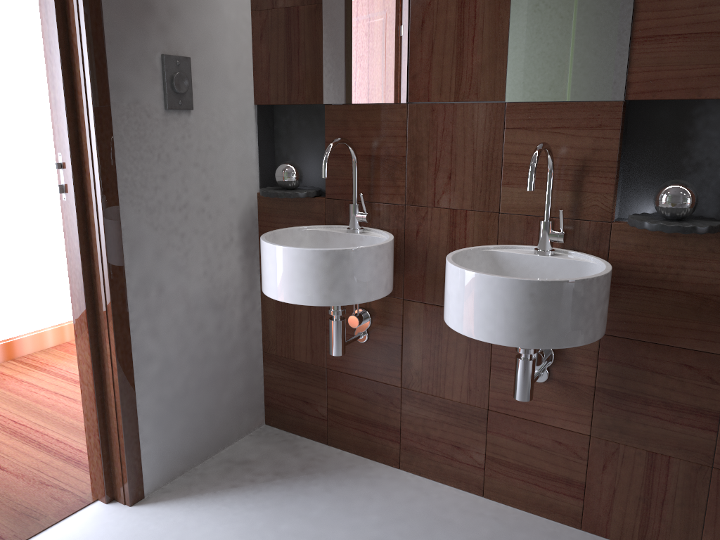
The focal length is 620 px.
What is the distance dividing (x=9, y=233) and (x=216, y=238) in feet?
5.24

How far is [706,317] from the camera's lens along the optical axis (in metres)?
1.61

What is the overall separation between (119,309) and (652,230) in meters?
1.50

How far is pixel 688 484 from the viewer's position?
5.62ft

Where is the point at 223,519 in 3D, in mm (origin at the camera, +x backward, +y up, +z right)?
(-1956, -782, -429)

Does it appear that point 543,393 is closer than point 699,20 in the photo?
No

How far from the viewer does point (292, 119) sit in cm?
233

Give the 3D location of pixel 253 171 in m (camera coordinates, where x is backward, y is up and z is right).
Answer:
(-2.31, 0.37, -0.39)

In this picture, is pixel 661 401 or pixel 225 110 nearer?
pixel 661 401

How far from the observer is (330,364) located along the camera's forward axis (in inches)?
91.0

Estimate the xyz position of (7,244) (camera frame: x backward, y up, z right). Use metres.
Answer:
(-3.16, 0.13, -1.78)

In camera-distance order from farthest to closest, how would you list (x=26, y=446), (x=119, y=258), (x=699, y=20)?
1. (x=26, y=446)
2. (x=119, y=258)
3. (x=699, y=20)

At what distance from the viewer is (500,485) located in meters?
2.03

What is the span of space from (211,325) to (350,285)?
0.69 metres

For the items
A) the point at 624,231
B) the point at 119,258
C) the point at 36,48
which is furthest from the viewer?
the point at 36,48

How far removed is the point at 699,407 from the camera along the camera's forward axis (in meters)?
1.66

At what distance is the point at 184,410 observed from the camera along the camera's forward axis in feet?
7.11

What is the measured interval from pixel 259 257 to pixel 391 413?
77 centimetres

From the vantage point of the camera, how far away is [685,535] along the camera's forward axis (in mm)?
1745

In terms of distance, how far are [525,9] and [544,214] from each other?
1.83 ft

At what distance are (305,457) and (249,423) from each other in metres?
0.30

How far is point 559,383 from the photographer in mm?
1854

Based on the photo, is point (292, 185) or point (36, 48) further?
point (36, 48)
